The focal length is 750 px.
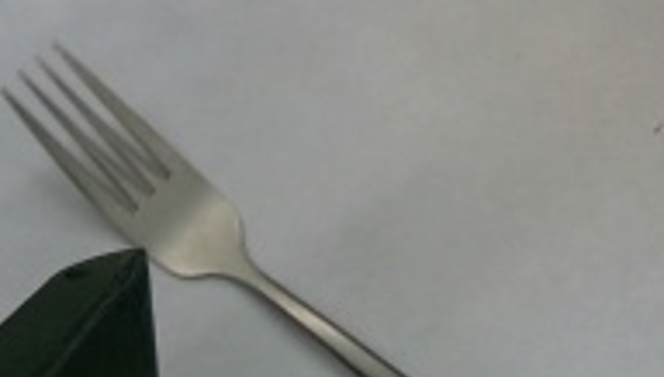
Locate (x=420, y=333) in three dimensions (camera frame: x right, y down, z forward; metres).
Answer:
(0.021, 0.035, 0.180)

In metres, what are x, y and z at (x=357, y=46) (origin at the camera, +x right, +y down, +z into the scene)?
(0.007, -0.039, 0.210)

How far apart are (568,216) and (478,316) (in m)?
0.038

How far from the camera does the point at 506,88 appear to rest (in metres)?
0.209

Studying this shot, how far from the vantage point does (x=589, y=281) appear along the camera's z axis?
18.8 centimetres

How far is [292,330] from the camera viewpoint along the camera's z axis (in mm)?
178

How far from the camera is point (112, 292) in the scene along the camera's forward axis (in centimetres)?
8.5

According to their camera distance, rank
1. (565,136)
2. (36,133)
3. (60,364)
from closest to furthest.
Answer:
(60,364)
(36,133)
(565,136)

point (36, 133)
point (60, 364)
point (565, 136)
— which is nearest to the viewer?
point (60, 364)

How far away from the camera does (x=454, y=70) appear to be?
8.25 inches

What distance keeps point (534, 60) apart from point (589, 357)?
0.278 feet

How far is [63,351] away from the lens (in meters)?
0.073

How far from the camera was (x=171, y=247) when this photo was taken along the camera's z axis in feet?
0.599

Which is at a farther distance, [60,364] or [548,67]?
[548,67]

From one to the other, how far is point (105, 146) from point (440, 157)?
0.283ft

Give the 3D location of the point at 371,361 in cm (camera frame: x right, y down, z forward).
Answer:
(0.9, 4.1, 17.5)

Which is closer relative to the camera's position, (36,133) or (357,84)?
(36,133)

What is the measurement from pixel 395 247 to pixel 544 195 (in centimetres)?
4.3

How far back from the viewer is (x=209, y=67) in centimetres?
20.4

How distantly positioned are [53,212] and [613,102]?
0.152 meters

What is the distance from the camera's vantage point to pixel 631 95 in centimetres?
21.1

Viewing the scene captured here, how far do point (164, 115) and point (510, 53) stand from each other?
9.7 cm
